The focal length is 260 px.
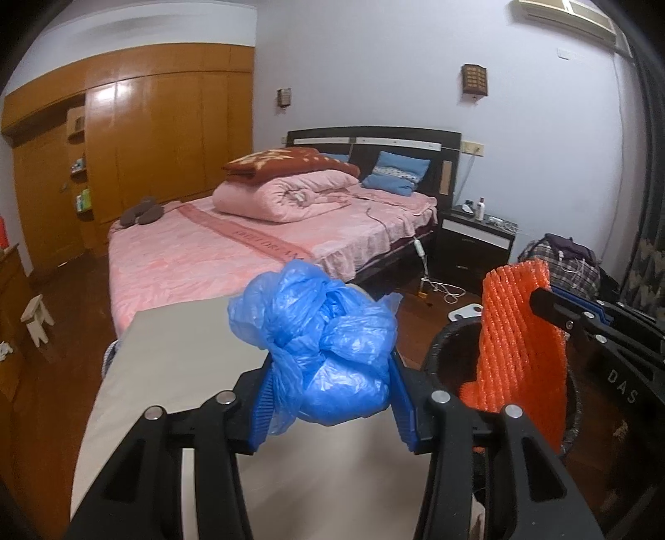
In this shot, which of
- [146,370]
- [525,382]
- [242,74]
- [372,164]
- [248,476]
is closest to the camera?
[525,382]

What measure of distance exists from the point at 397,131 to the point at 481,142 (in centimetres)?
69.5

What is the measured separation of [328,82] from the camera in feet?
6.49

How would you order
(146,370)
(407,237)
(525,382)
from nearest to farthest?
(525,382) → (146,370) → (407,237)

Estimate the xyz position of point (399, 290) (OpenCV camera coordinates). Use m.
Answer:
(0.416, 0.047, 1.545)

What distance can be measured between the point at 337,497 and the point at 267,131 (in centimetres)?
352.5

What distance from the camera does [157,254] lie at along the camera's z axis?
0.91 meters

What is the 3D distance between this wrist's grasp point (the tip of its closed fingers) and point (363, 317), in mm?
33

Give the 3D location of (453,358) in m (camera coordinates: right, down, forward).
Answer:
(0.235, 0.146, 0.442)

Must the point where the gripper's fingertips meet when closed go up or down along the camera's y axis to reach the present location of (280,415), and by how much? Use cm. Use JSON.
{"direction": "down", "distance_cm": 2.1}

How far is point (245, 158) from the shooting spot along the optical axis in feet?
4.11

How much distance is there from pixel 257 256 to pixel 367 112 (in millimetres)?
1819

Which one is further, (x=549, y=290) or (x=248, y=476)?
(x=248, y=476)

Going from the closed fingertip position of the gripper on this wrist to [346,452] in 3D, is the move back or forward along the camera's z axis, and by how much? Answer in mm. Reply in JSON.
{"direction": "forward", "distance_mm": 143}

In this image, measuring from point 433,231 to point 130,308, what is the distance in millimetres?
1718

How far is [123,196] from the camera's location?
207.2cm

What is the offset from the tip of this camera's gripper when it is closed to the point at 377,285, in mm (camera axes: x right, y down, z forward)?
(240, -23, 1215)

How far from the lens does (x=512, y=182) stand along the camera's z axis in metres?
1.35

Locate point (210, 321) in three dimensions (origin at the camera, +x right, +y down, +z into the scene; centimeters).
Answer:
(-25.8, 8.1, 49.1)

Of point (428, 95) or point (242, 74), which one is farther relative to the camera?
point (242, 74)

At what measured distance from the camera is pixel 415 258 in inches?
60.42

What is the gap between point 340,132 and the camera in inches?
83.14

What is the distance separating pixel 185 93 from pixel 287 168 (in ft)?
8.31

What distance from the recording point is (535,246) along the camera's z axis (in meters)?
1.21

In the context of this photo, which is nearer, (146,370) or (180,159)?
(146,370)

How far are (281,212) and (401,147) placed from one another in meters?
1.25

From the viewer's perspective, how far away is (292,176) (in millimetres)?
1178
